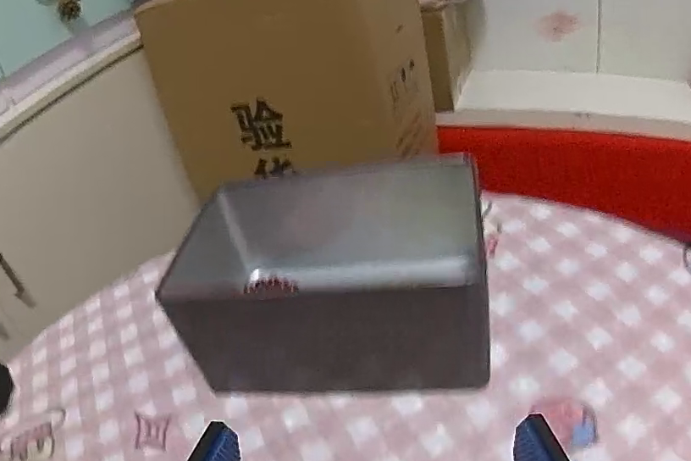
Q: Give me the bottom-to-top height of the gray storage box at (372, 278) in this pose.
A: 6.8 cm
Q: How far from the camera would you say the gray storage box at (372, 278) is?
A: 31.0 cm
